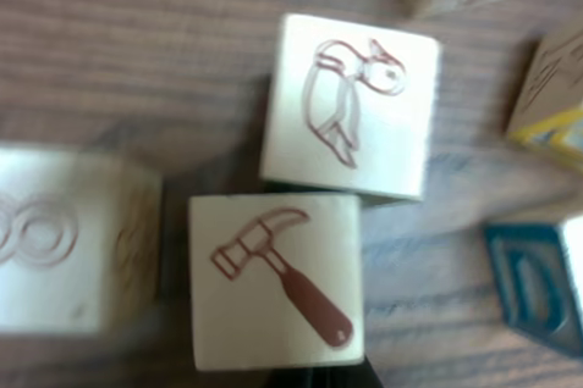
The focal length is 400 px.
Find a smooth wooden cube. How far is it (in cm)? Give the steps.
Pixel: (42, 214)
Edges: (37, 333), (44, 147)
Size in the image = sqrt((44 - 37)**2 + (333 - 147)**2) = 186 px
Physical size ~ 3.1 cm
Depth = focal length * physical size / size in the image = 400 * 3.1 / 186 = 6.7 cm
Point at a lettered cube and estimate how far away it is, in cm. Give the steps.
Pixel: (355, 78)
Edges: (340, 188), (363, 26)
Size in the image = sqrt((363 - 340)**2 + (188 - 26)**2) = 164 px
Physical size ~ 2.9 cm
Depth = focal length * physical size / size in the image = 400 * 2.9 / 164 = 7.1 cm
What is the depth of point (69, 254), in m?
0.067
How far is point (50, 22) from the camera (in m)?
0.097
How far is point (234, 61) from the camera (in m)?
0.102
